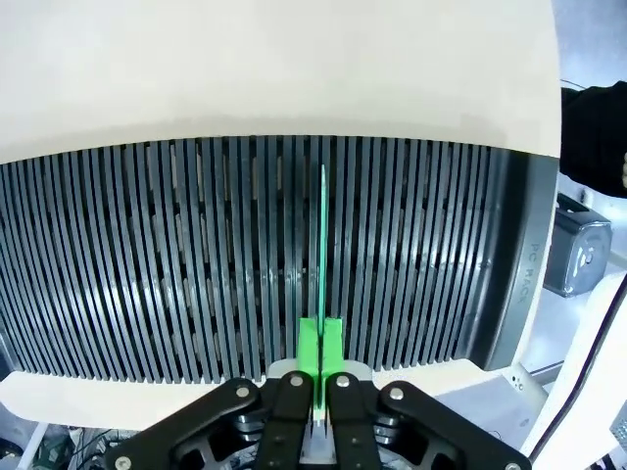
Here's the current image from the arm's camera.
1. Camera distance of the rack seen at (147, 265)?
It's roughly 8.3 in from the lens.
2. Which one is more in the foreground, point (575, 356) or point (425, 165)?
Point (425, 165) is closer to the camera.
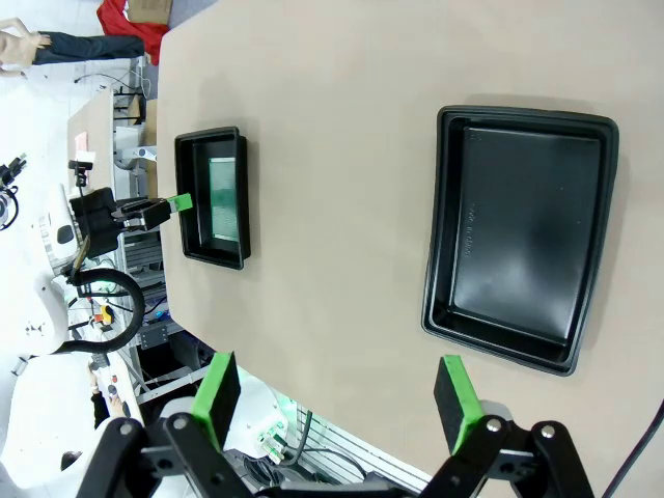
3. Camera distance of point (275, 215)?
It's roughly 18.0 in from the lens.
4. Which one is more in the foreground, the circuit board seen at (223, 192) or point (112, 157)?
The circuit board seen at (223, 192) is closer to the camera.
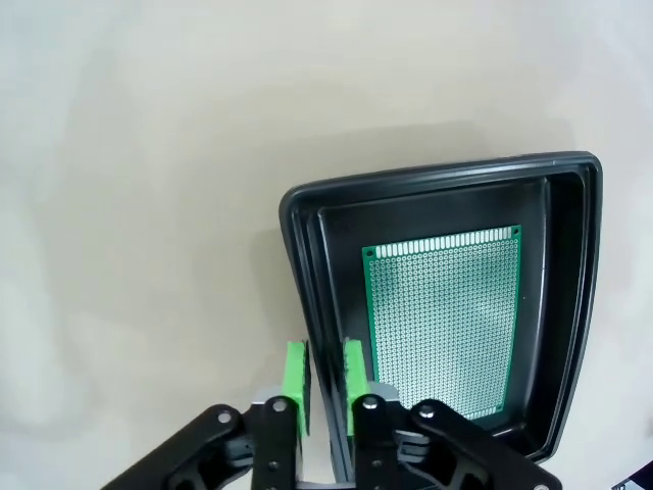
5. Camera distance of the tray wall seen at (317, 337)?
It's roughly 5.2 in from the lens.
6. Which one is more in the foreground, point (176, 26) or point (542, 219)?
Point (176, 26) is closer to the camera.
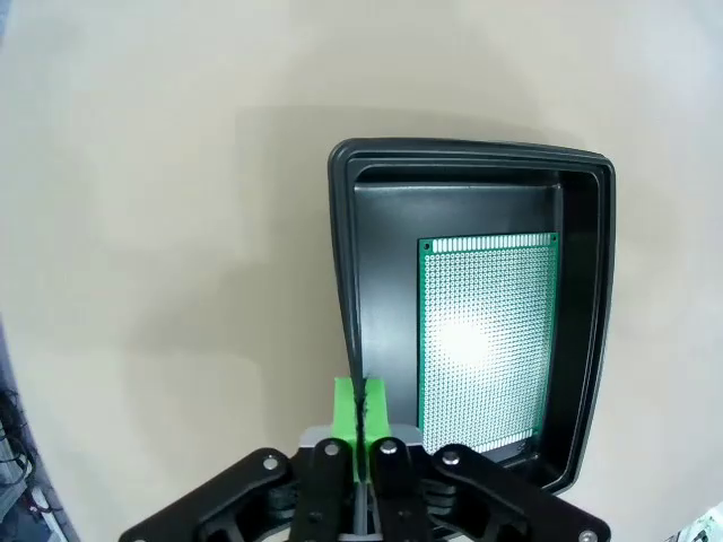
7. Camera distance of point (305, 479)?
It's roughly 3.7 in from the lens.
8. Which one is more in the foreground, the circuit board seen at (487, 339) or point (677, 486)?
The circuit board seen at (487, 339) is closer to the camera.
